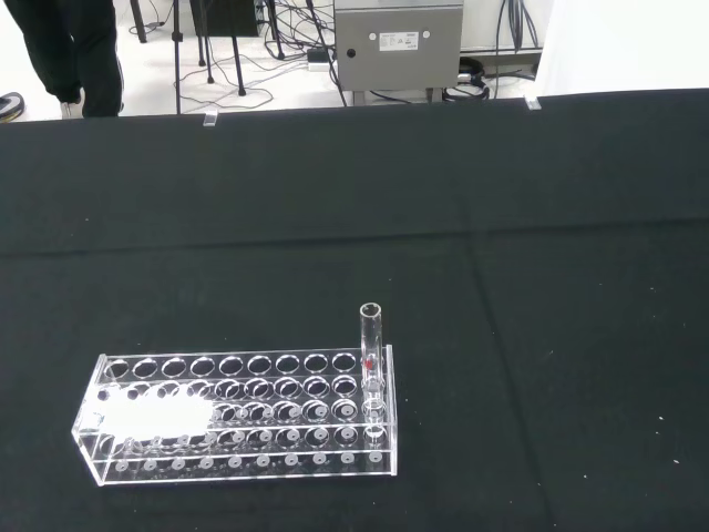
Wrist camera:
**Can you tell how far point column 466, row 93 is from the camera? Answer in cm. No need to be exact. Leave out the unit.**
254

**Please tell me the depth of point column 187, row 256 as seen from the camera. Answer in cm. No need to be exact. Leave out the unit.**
79

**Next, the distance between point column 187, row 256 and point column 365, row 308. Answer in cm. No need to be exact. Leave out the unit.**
35

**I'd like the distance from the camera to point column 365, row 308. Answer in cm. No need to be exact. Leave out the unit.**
51

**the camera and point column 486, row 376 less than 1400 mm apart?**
Yes

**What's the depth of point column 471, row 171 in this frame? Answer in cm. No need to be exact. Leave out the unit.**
92

